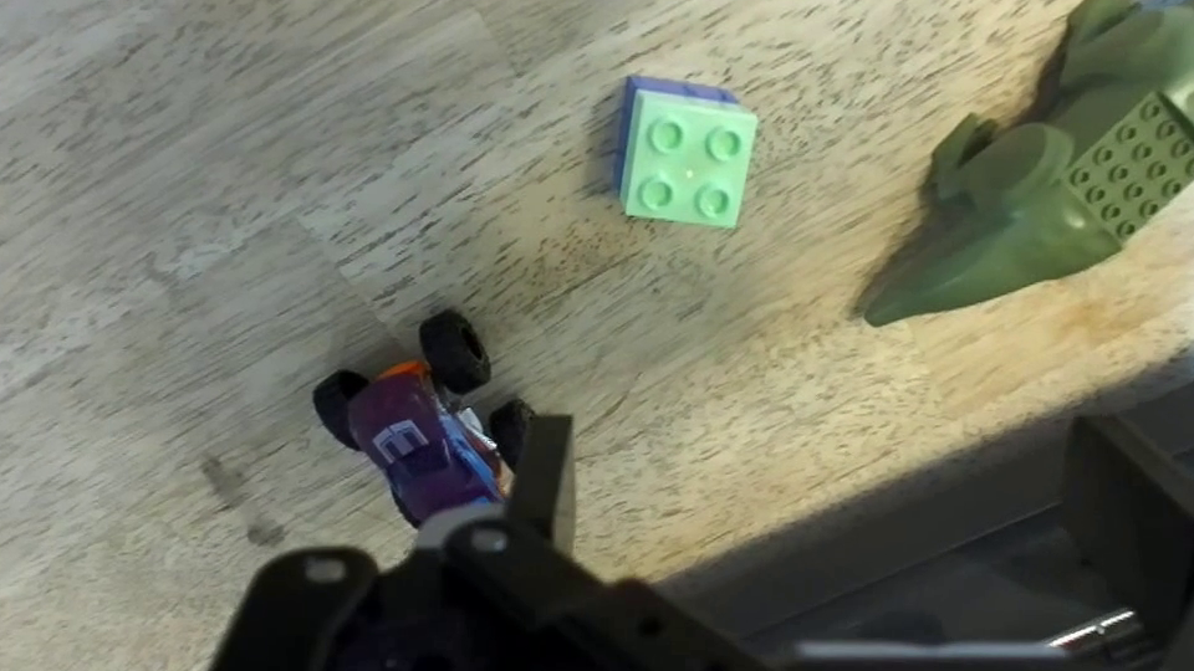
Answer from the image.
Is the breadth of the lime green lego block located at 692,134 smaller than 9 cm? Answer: Yes.
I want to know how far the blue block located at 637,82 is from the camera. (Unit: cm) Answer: Close to 26.3 cm.
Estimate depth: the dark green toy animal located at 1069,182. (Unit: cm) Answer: 24.7 cm or so.
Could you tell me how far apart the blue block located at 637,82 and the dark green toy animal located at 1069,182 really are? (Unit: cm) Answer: Approximately 12.2 cm.
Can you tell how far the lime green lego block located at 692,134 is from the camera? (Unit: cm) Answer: The camera is 25.3 cm from the lime green lego block located at 692,134.
